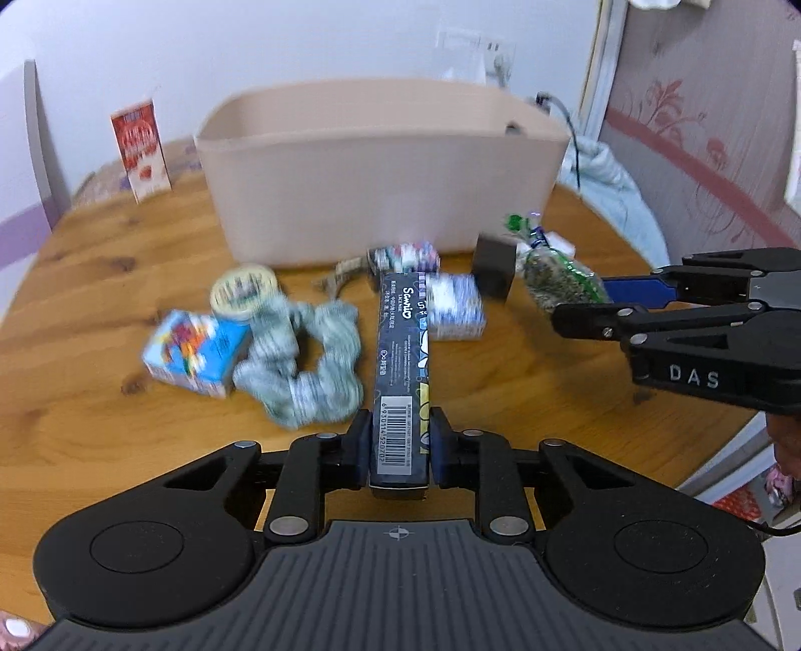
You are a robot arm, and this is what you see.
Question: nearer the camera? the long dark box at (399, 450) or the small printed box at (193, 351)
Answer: the long dark box

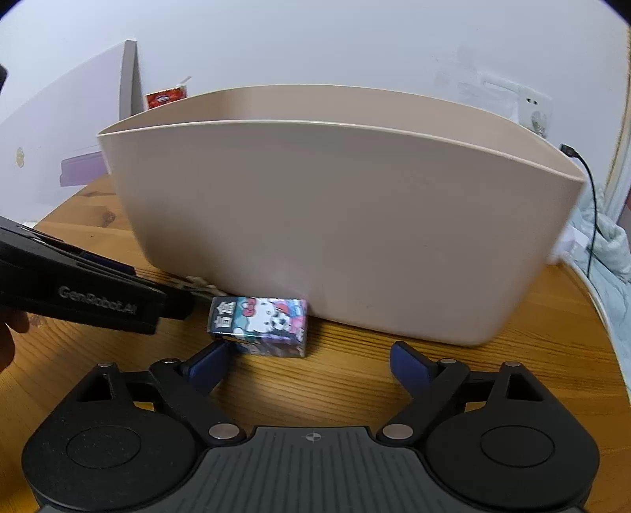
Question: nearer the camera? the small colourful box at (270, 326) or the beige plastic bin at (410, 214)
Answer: the beige plastic bin

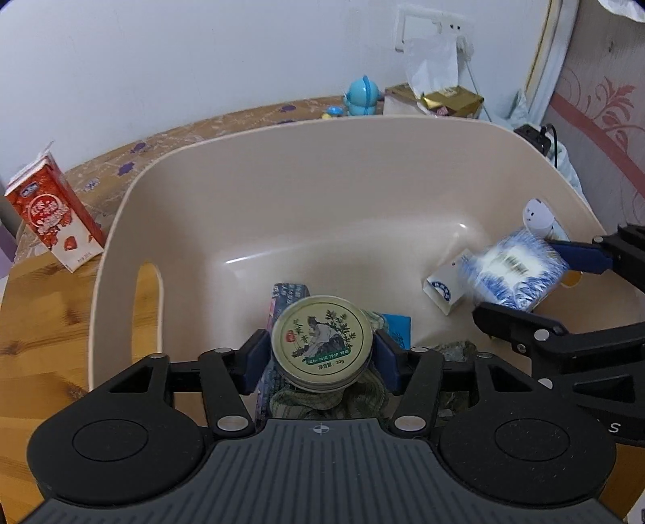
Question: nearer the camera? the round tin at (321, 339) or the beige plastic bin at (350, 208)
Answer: the round tin

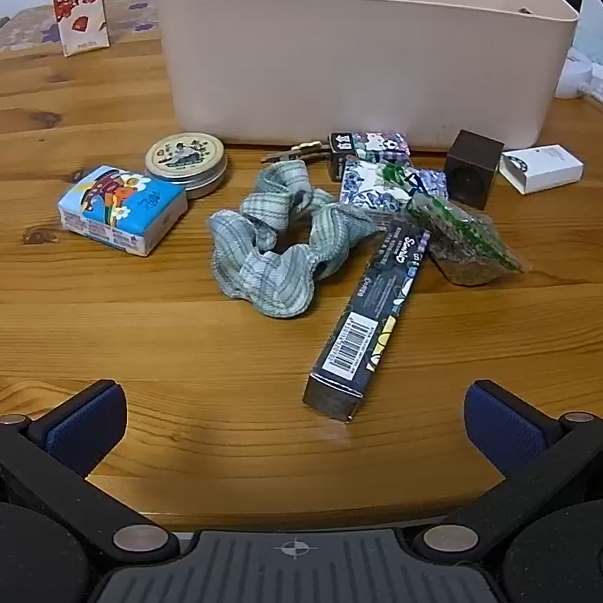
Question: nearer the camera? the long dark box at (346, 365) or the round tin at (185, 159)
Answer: the long dark box

